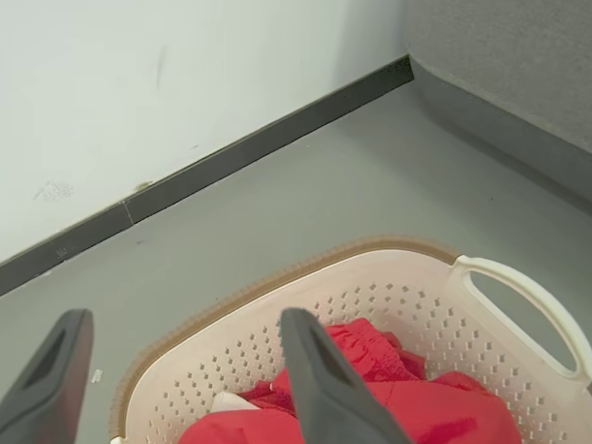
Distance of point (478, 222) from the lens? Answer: 598mm
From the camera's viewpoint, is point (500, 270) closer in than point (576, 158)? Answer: yes
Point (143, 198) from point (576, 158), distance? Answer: 479mm
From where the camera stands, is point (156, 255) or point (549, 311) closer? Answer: point (549, 311)
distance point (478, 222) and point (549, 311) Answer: 283mm
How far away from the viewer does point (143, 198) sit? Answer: 615mm
